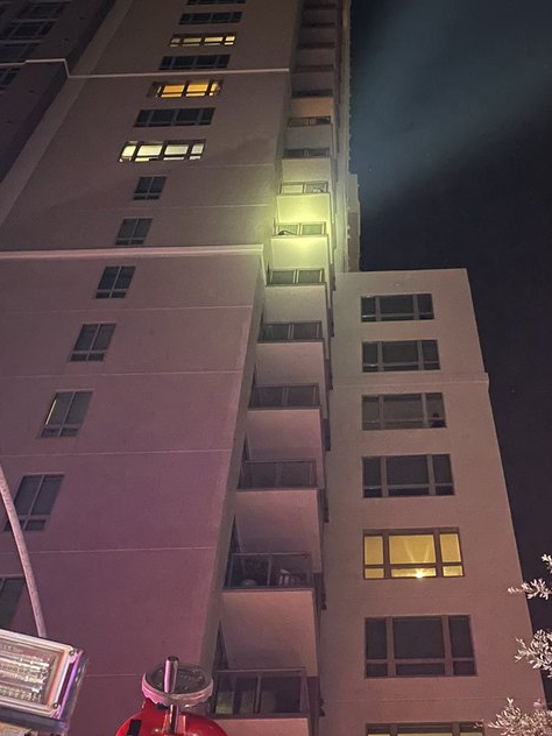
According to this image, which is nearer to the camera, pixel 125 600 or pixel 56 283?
pixel 125 600

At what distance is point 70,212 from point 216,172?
5.28 m

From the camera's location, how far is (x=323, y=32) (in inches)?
1860

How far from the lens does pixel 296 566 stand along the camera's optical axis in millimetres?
19990

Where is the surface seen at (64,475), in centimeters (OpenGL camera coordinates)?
(-468, -245, -1845)

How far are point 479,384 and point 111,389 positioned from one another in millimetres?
13173

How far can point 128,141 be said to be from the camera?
3255 cm

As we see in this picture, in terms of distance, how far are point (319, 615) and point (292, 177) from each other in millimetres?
20301

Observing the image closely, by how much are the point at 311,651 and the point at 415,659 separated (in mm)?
2824

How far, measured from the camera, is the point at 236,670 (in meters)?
18.1

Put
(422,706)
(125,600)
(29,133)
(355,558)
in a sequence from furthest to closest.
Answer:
(29,133)
(355,558)
(422,706)
(125,600)

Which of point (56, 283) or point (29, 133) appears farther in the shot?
point (29, 133)

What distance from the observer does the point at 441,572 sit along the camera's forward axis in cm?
2169

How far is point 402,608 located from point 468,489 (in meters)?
4.99

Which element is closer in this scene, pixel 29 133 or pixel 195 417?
pixel 195 417

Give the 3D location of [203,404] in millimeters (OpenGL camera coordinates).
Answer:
(-1748, -952, -20198)

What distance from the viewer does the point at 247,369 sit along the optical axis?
22.5 metres

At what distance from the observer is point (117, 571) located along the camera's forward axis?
623 inches

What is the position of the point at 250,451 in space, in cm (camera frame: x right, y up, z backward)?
(-74, -260, -2507)

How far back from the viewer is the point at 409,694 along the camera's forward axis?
18.6 meters

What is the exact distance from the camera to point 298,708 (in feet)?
51.8

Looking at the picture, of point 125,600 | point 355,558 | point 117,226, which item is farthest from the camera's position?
point 117,226

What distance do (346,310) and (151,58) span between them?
600 inches
